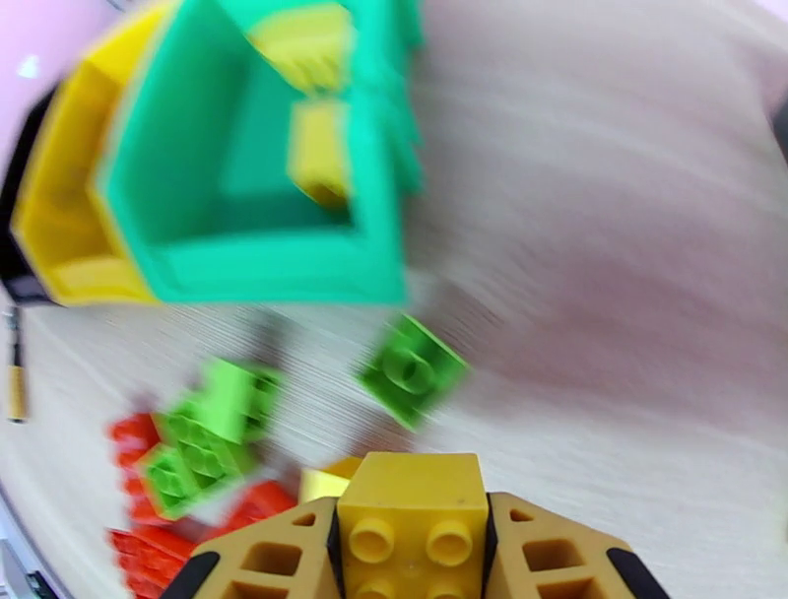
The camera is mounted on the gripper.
Prompt: Which side of the image centre is crowded by the green plastic bin seen at (217, 226), right or left?
A: left
B: right
Response: A

Prompt: Which is nearer to bumping into the bottom border of the picture: the green lego seen at (414, 368) or the small yellow studded plastic brick seen at (412, 510)?
A: the green lego
B: the small yellow studded plastic brick
Response: B

